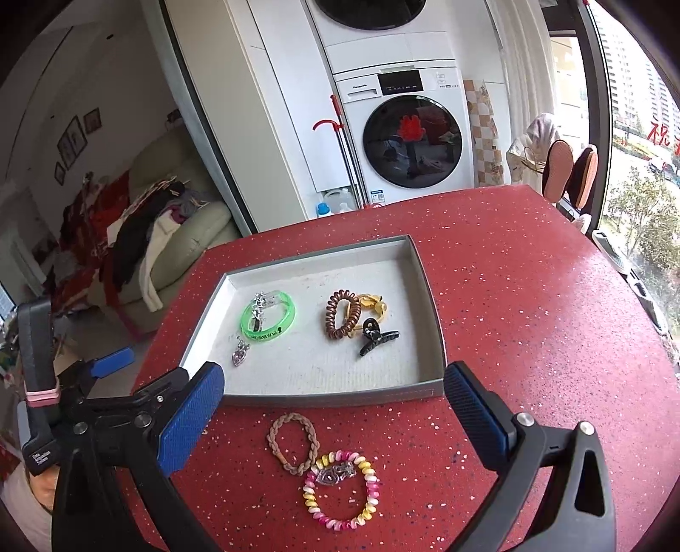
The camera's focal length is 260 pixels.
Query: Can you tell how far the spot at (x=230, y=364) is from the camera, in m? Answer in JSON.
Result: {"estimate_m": 0.295}
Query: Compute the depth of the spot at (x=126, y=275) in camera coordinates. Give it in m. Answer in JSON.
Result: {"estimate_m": 0.940}
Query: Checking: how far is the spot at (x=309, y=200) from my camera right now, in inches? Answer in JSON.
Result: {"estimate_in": 48.1}
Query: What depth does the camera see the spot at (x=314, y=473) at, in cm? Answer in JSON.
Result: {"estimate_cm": 17.7}
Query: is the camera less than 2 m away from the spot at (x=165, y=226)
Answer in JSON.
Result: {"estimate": true}
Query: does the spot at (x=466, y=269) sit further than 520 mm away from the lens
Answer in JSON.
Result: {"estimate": false}
